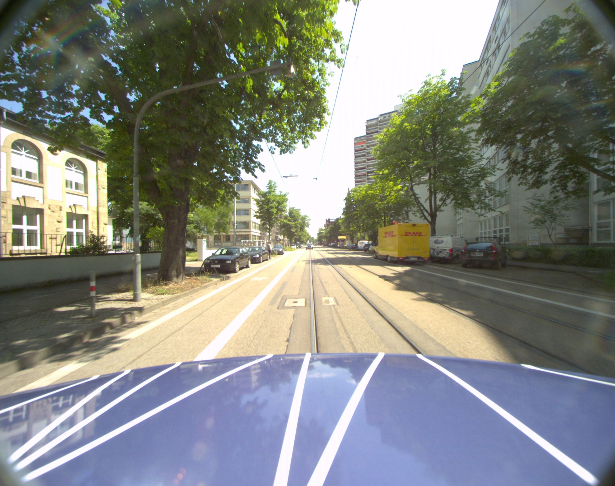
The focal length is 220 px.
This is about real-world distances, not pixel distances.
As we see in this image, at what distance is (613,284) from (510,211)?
1538cm

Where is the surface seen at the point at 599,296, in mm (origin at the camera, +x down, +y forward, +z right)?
(1532, 6523, 8796)

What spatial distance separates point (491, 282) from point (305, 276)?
8.13 metres

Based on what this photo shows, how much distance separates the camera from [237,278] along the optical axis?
430 inches

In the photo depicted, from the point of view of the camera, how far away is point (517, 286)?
323 inches

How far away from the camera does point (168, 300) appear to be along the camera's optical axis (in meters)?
6.34

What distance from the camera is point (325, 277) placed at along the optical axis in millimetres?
10329

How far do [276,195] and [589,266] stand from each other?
24.6 m

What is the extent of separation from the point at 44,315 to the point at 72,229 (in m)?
12.9

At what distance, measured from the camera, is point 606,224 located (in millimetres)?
16591

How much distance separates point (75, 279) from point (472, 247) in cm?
1986

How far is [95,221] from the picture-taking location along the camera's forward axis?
15.0 meters

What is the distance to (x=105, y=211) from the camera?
15.7 meters

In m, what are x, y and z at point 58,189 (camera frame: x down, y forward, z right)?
(-3.31, 12.81, -14.84)

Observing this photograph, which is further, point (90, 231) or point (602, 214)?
point (602, 214)

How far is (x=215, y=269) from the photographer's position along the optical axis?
11.3m

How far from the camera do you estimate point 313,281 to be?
365 inches

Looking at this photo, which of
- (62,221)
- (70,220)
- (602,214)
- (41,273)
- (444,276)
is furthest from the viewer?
(602,214)

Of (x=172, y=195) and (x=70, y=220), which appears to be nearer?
(x=172, y=195)

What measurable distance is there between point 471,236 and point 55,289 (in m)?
37.9

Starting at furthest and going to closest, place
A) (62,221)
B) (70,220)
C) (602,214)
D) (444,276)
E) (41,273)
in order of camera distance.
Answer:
(602,214) > (70,220) > (62,221) > (444,276) > (41,273)

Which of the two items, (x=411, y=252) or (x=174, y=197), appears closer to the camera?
(x=174, y=197)

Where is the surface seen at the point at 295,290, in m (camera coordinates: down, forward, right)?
(1.59, 7.63, -0.46)
